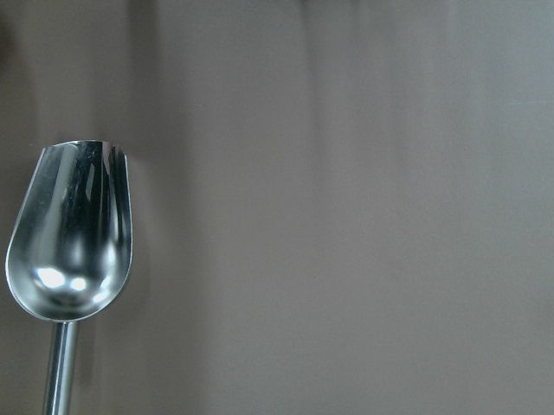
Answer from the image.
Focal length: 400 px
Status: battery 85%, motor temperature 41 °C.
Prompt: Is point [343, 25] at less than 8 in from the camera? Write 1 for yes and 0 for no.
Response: 0

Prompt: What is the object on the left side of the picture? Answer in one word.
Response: Scoop

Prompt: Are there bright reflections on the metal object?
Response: Yes, there are.

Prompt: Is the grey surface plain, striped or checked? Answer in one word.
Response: Plain

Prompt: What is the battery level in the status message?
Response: 85%

